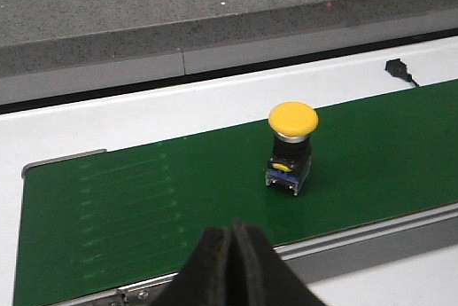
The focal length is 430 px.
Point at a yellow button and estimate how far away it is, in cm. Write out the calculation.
Position in the image: (291, 119)
Edges: (268, 119), (317, 119)
Span in pixels = 317 - 268 = 49 px
Physical span: about 3.5 cm
Distance from the camera = focal length * physical span / span in pixels = 430 * 3.5 / 49 = 30.7 cm
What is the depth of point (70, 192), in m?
0.391
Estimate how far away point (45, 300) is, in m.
0.318
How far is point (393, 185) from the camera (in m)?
0.378
